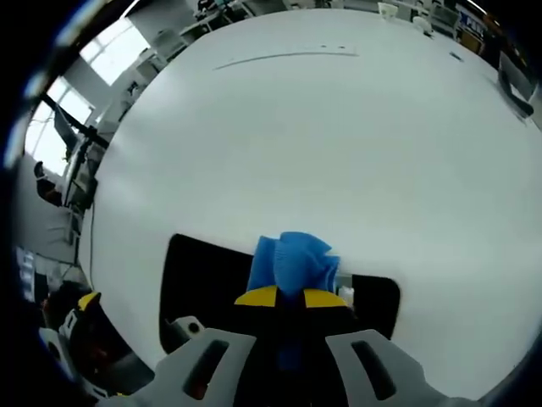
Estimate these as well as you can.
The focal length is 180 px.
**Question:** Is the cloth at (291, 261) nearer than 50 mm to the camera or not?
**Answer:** No

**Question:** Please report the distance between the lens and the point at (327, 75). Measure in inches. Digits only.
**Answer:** 7.9

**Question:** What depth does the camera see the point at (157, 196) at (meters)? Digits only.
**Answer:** 0.203

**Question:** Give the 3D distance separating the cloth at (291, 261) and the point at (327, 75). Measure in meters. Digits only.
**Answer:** 0.251

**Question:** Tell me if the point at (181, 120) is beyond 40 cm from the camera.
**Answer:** No

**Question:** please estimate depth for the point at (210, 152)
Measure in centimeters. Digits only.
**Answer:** 19.9

